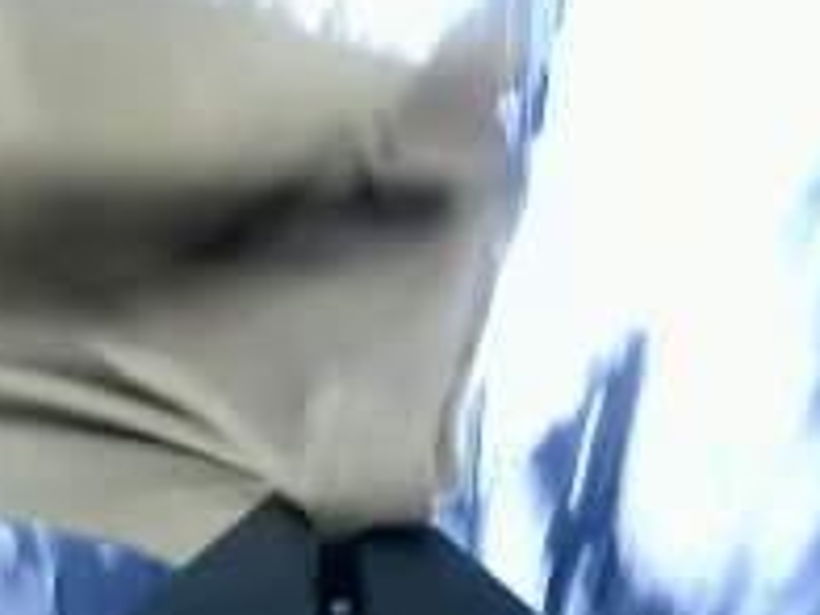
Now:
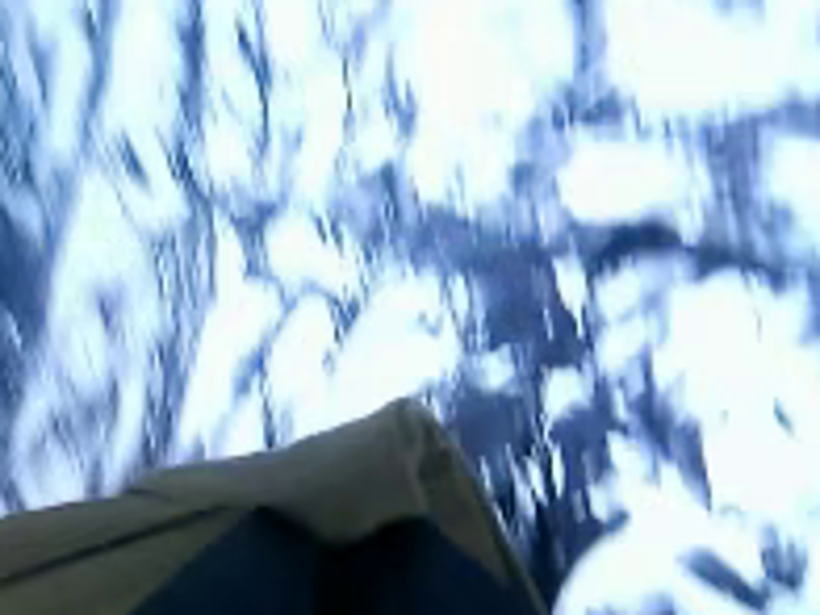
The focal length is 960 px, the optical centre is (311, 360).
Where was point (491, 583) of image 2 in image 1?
on the gripper
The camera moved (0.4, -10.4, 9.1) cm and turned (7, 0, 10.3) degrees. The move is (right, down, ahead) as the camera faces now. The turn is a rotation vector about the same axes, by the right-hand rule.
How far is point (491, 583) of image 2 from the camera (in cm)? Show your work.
Same point in image 1: it moves with the camera, so can't triangulate
Depth ≈ 11.5 cm
